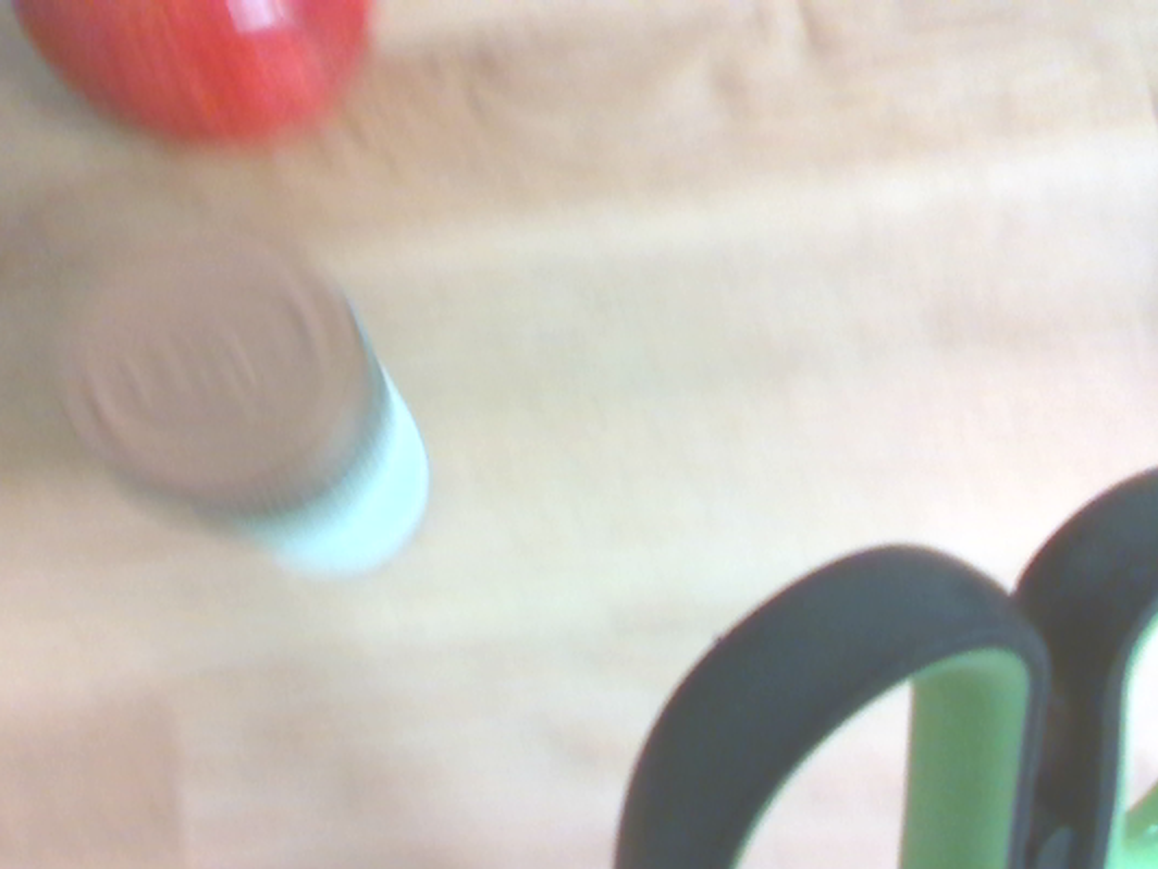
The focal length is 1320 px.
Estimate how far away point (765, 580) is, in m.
0.31
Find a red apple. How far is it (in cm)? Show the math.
Position in the image: (203, 70)
Endpoints: (59, 69), (353, 69)
Size in the image = 353 - 59 = 294 px
Real size: about 6.5 cm
Depth = focal length * real size / size in the image = 1320 * 6.5 / 294 = 29.2 cm
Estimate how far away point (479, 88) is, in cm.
32.6
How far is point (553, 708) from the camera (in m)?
0.30
